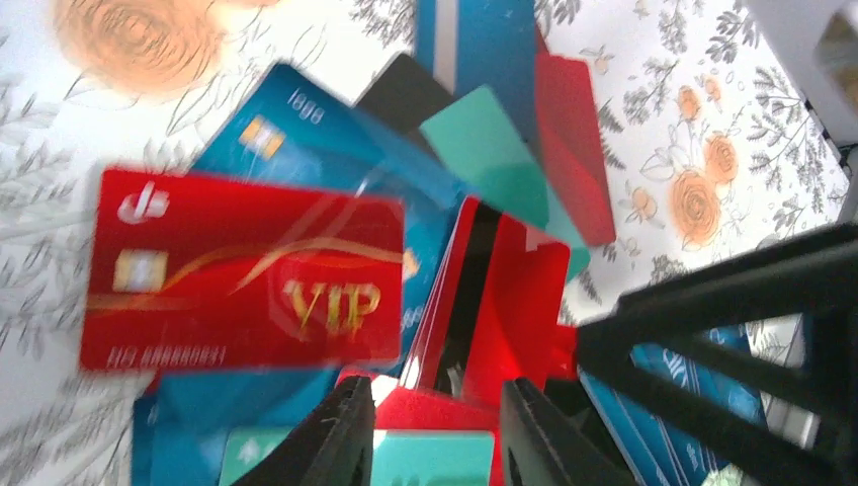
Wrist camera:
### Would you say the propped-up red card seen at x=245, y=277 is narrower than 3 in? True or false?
true

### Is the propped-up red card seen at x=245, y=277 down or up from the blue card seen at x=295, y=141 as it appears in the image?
down

